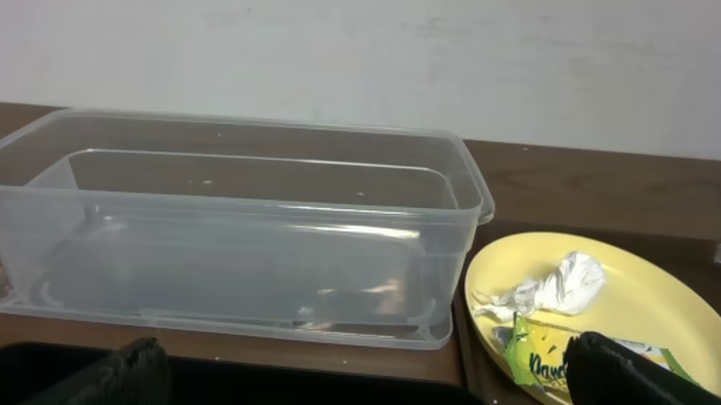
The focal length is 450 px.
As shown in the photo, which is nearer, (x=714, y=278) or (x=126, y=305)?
(x=126, y=305)

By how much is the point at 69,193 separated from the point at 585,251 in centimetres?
38.3

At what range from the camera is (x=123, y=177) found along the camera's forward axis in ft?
1.239

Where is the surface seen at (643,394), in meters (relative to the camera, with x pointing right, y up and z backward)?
(0.046, -0.031, -0.071)

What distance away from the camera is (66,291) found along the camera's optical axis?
0.989 feet

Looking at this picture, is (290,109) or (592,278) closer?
(592,278)

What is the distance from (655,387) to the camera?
69 millimetres

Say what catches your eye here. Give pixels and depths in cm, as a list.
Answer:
- tub (222,227): 26.5 cm

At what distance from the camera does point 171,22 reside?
0.539 metres

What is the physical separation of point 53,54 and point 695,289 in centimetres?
74.8

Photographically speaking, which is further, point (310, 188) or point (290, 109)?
point (290, 109)

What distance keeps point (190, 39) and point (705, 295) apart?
1.963ft

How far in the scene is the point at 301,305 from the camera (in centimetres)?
30.0

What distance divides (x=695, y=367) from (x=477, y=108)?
38.2 cm

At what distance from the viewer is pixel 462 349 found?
0.979 ft

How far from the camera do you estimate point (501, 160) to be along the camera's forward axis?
0.568 m

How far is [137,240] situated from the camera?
27.4 centimetres

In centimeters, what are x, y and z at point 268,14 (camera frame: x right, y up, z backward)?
(-11.0, 22.4, -53.1)
